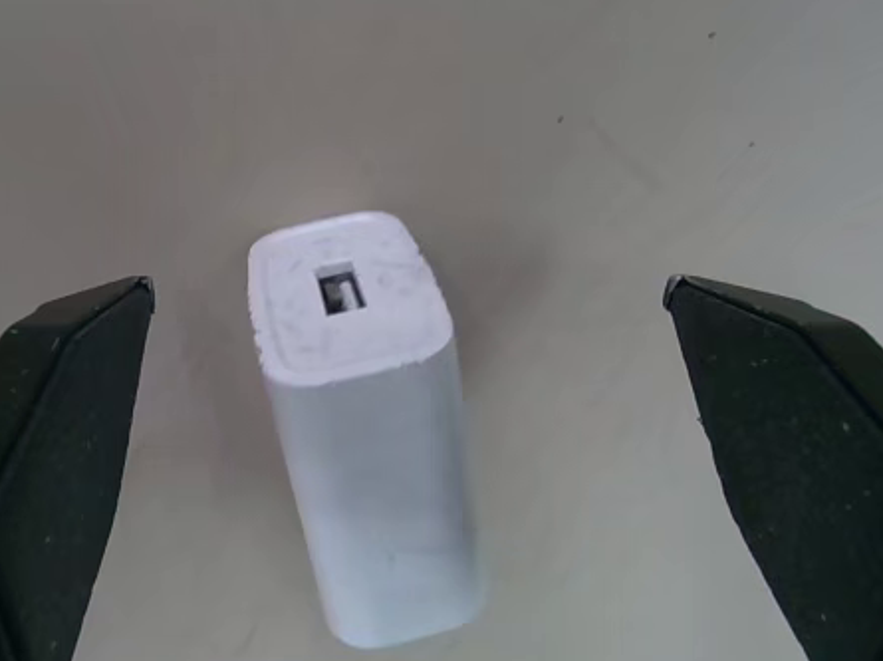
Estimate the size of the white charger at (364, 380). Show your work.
Real size: about 5.9 cm
Edges: (325, 221), (428, 633)
Apparent size = sqrt((428 - 325)^2 + (633 - 221)^2) = 425 px
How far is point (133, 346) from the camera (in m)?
0.096
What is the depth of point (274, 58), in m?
0.105
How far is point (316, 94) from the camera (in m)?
0.108
